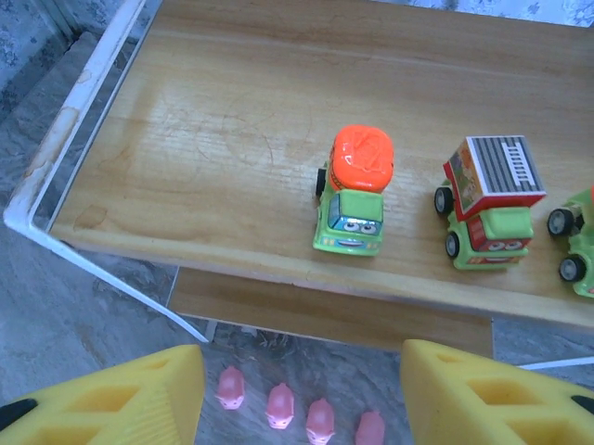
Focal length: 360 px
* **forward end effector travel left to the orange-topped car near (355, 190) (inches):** 2.7
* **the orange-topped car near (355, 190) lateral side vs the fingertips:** right
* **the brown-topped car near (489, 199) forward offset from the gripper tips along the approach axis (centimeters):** 6.1
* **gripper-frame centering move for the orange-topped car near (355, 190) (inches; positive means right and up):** 0.9, 0.8
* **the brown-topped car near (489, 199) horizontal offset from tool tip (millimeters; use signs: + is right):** 74
